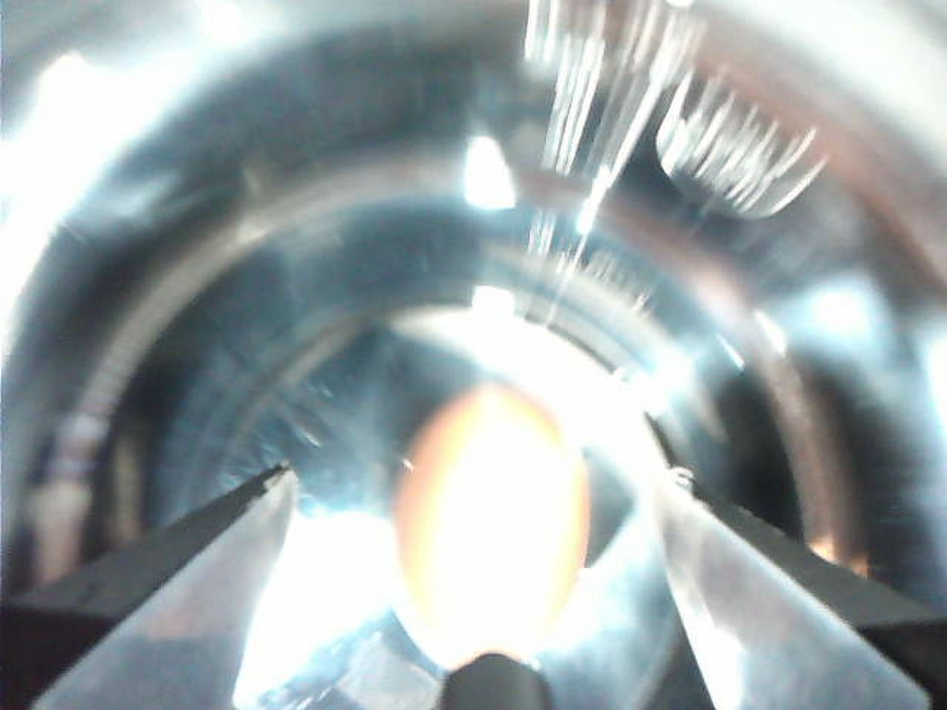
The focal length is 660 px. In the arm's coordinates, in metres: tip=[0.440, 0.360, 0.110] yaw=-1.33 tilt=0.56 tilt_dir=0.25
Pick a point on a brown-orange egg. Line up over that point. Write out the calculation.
Brown-orange egg: pixel (491, 518)
Spot straight below the gripper: (484, 481)
Gap right in the picture ≈ 0.003 m
Gap up in the picture ≈ -0.010 m
Picture right, in the arm's axes = (cos(yaw), sin(yaw)) = (cos(-1.33), sin(-1.33)) = (0.238, -0.971)
Picture up, in the arm's axes = (-sin(yaw), cos(yaw)) = (0.971, 0.238)
Move = gap right · picture right + gap up · picture up = 0.003 · (0.238, -0.971) + (-0.010) · (0.971, 0.238) = (-0.009, -0.005) m
Target = tip + move = (0.440, 0.360) + (-0.009, -0.005) = (0.431, 0.355) m
Length of the move = √((-0.009)² + (-0.005)²) = 0.010 m
Already lined up (within 0.02 m)? 0.010 < 0.02, so yes
